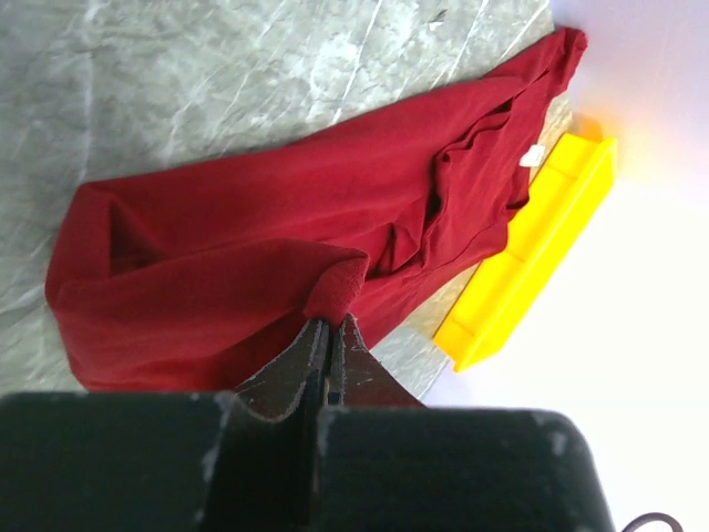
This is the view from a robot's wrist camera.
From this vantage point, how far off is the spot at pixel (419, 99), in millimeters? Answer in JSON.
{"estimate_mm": 283}
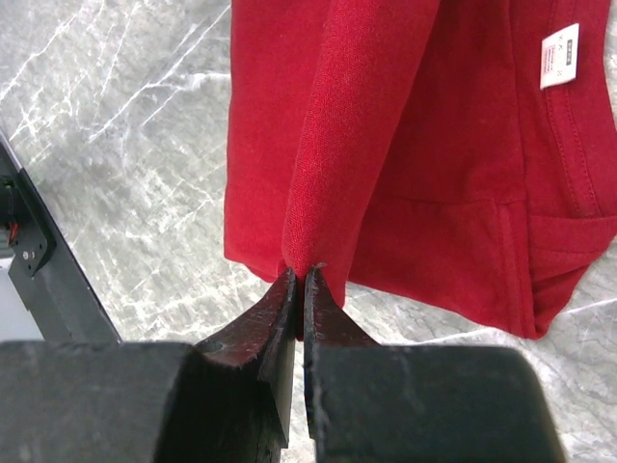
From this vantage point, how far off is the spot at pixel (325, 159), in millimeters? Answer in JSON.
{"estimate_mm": 137}
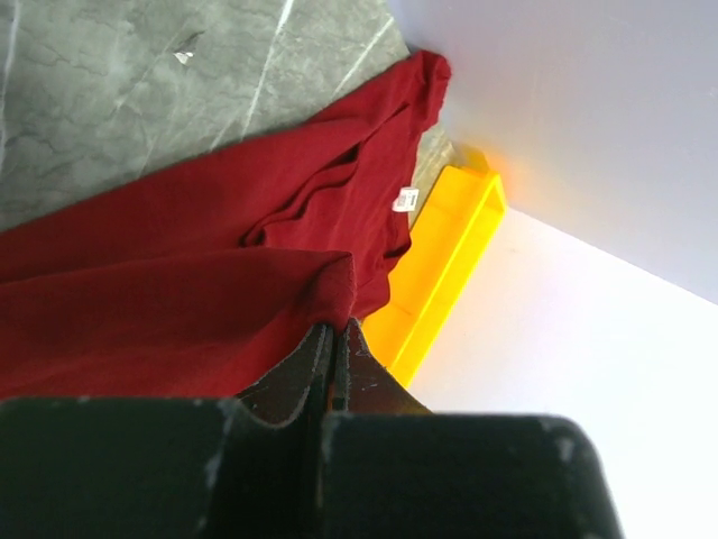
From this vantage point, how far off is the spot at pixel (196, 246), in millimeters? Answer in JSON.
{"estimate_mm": 202}
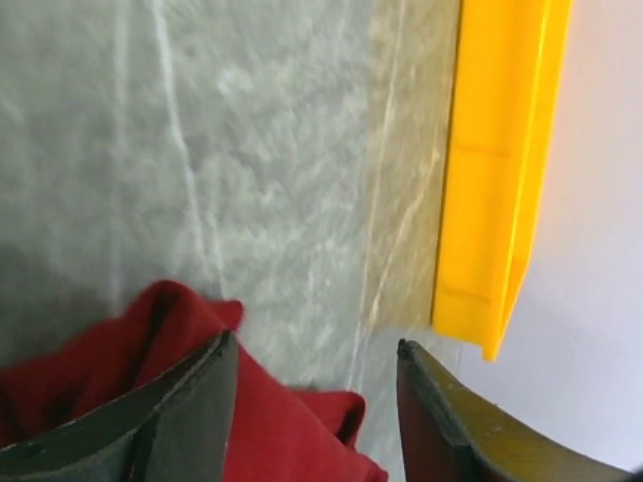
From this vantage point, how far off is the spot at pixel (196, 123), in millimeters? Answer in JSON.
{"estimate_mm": 172}
